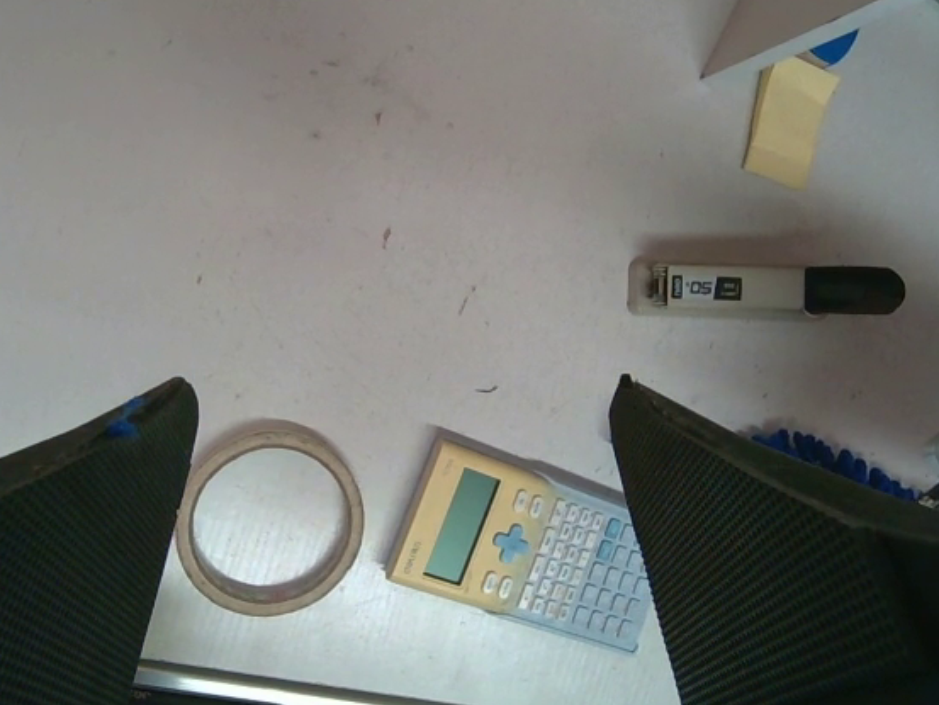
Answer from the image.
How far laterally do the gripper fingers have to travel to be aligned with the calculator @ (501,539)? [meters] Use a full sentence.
The off-center distance of the calculator @ (501,539) from the gripper centerline is 0.051 m right.
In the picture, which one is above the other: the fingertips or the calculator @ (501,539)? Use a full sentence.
The fingertips appear above the calculator @ (501,539) in the picture.
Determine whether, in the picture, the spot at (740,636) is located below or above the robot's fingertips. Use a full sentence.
The spot at (740,636) appears below the robot's fingertips in the picture.
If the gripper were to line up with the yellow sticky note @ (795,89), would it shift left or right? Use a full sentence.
The lateral correction needed for the yellow sticky note @ (795,89) is to the right.
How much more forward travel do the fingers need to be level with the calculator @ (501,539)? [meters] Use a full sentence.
Depth-wise, along the approach, the calculator @ (501,539) lies in front of the fingers by 0.054 m.
